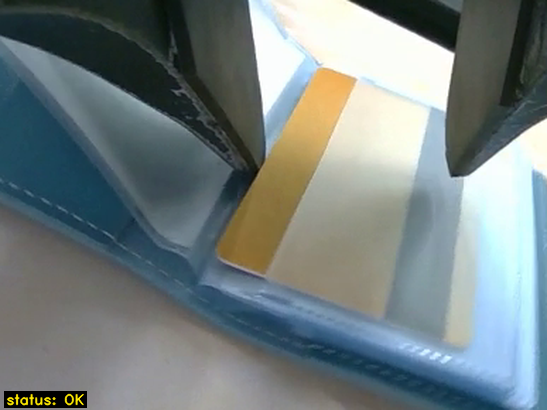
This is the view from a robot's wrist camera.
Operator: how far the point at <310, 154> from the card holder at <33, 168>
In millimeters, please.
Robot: 59
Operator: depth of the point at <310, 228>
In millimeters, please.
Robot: 130
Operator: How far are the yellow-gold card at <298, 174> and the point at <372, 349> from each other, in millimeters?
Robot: 44
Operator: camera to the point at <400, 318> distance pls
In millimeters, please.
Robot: 121
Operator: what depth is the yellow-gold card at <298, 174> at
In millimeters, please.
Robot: 140
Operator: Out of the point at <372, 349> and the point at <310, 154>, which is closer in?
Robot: point at <372, 349>
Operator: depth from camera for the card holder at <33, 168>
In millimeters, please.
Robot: 123
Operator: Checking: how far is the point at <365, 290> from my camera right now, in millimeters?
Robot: 123
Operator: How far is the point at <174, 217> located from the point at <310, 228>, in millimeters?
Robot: 28
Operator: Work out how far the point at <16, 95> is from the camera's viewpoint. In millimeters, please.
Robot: 132
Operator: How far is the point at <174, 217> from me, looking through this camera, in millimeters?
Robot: 128
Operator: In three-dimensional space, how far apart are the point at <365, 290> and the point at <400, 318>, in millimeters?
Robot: 9
